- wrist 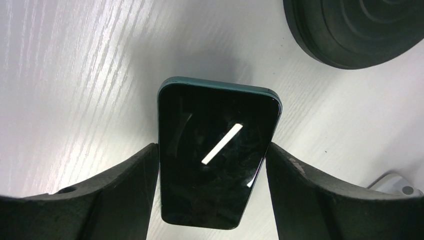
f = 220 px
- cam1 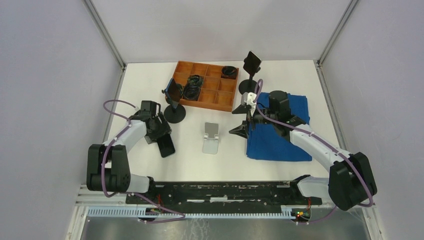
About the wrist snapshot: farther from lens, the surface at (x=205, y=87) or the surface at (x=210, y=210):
surface at (x=210, y=210)
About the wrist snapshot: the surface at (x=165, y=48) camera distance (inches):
5
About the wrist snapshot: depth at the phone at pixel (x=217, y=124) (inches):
5
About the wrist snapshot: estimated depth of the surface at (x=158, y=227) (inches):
8
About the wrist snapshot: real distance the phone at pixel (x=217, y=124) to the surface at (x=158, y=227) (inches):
6
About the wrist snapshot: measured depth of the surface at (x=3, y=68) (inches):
5
